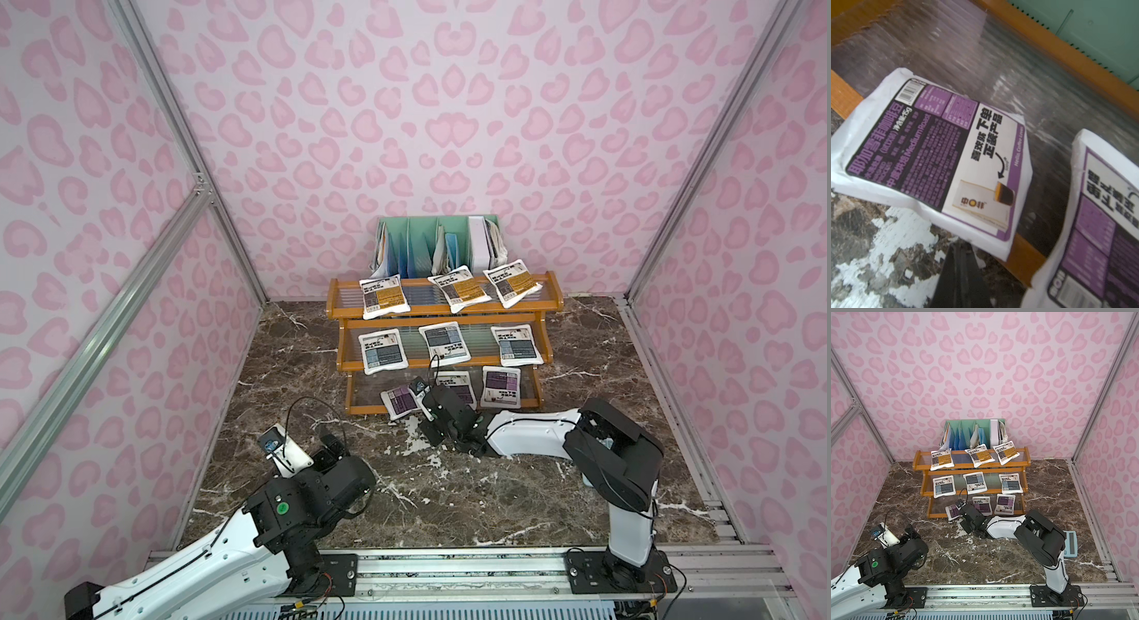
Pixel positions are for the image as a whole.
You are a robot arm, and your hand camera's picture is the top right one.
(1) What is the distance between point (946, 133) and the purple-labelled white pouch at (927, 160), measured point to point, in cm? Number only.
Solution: 2.1
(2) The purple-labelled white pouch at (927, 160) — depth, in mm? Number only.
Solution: 96
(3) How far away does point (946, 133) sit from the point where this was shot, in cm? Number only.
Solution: 10.7
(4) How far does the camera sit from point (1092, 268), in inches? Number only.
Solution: 3.9
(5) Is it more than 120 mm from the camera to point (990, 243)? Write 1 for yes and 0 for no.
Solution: 0
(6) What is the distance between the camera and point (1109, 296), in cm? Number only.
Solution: 9.8
